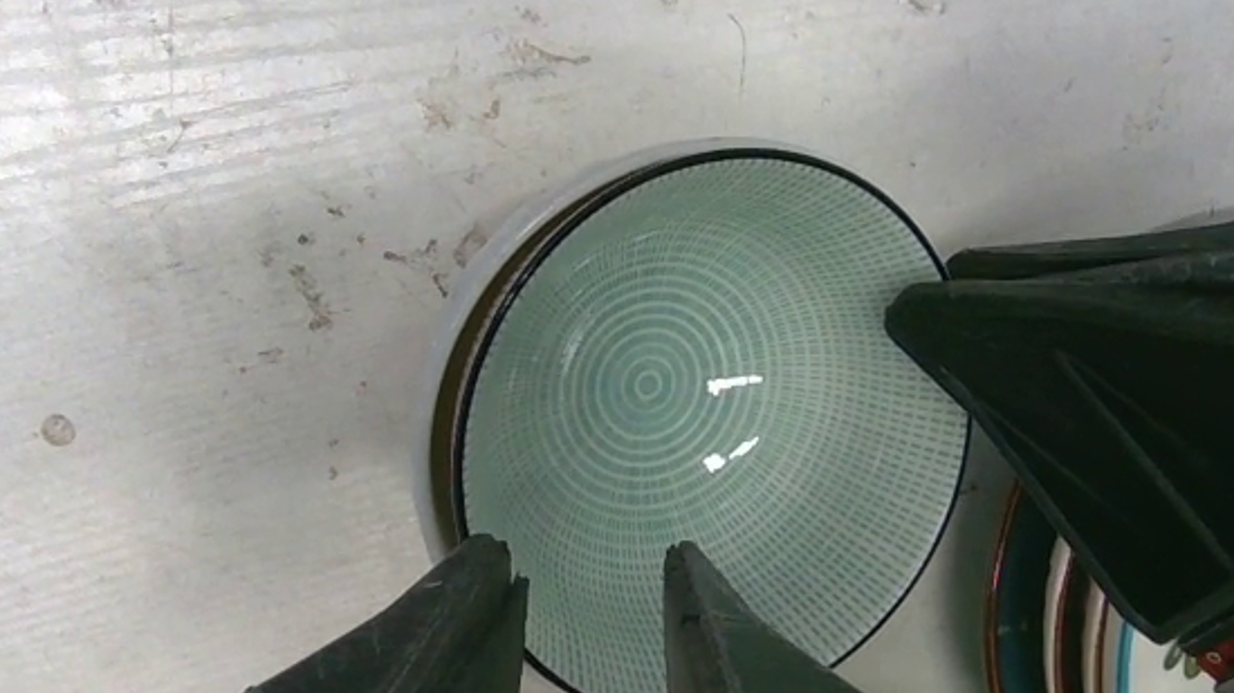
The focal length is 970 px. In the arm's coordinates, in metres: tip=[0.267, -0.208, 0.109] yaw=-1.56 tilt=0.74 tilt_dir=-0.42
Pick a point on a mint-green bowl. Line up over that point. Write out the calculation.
Mint-green bowl: at (698, 404)
Going straight down, the gripper lands at: (521, 491)
Error right in the picture ≈ 0.040 m
Error up in the picture ≈ 0.013 m
Picture right, in the arm's axes = (cos(yaw), sin(yaw)) = (cos(-1.56), sin(-1.56)) = (0.011, -1.000)
Picture up, in the arm's axes = (-sin(yaw), cos(yaw)) = (1.000, 0.011)
Move = error right * picture right + error up * picture up = 0.040 * (0.011, -1.000) + 0.013 * (1.000, 0.011) = (0.013, -0.040) m
Goal = tip + move = (0.267, -0.208) + (0.013, -0.040) = (0.280, -0.248) m
Length of the move = sqrt(0.013^2 + (-0.040)^2) = 0.042 m
Already lined up (within 0.02 m)? 0.042 >= 0.02, so no
